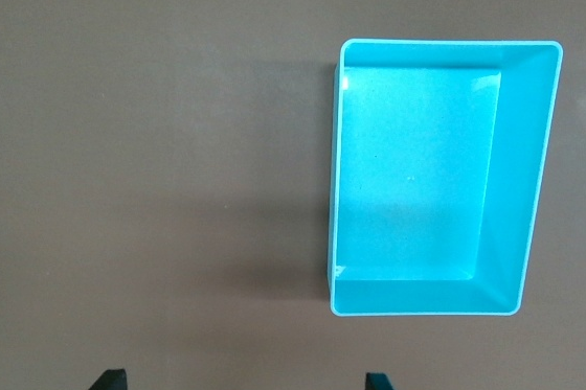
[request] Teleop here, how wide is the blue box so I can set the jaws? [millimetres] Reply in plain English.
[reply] The blue box: about 245 millimetres.
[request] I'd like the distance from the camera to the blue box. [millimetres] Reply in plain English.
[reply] The depth is 482 millimetres.
